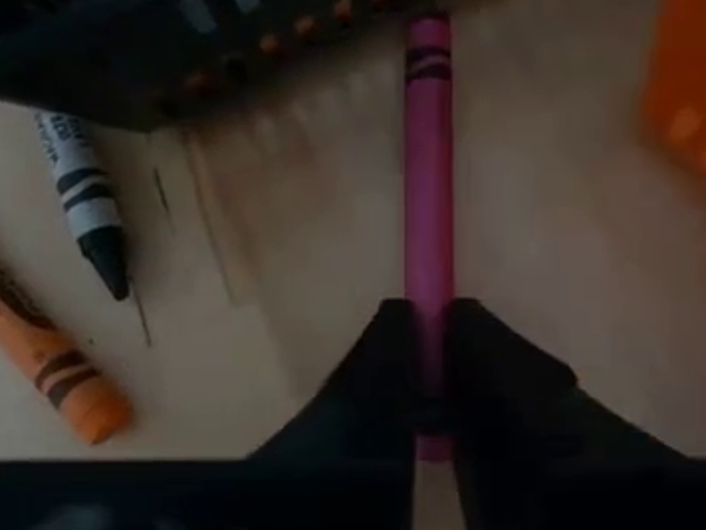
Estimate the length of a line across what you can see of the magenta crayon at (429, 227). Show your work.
True size ≈ 6.6 cm
Opposite edges: (429, 14), (429, 396)
Size in the image = 396 − 14 = 382 px
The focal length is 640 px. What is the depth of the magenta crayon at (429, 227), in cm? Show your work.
Distance = focal length × true size ÷ size in the image = 640 × 6.6 ÷ 382 = 11.1 cm
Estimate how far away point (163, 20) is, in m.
0.075
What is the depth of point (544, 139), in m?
0.115
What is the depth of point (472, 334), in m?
0.089
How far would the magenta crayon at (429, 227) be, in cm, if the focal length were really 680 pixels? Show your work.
Distance = focal length × true size ÷ size in the image = 680 × 6.6 ÷ 382 = 11.7 cm
